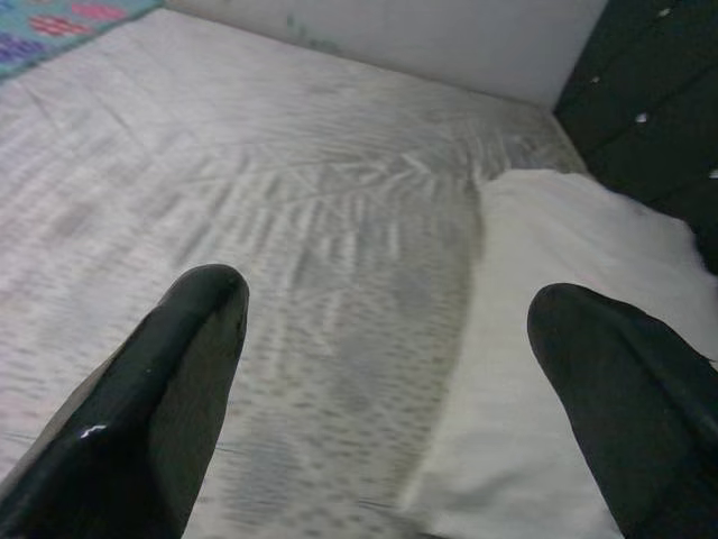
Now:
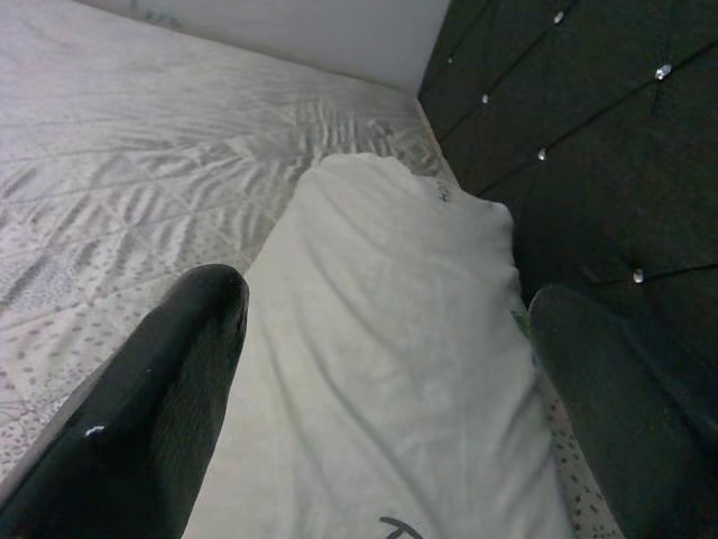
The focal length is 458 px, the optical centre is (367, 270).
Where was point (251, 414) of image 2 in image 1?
hidden
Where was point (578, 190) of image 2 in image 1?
out of view
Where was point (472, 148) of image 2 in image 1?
[625, 165]
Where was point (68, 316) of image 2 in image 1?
[338, 295]
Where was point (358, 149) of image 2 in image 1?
[513, 164]
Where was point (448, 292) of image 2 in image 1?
[679, 293]
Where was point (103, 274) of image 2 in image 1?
[351, 264]
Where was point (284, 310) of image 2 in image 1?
hidden
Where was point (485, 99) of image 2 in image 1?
[642, 118]
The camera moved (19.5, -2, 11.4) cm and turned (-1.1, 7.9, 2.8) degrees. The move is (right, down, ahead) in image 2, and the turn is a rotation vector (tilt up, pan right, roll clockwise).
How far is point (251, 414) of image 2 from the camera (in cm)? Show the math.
Match in image 1: hidden, so can't triangulate
Estimated depth: about 31.9 cm
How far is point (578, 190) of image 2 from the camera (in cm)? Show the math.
Match in image 1: out of view, so can't triangulate
Estimated depth: about 66.1 cm
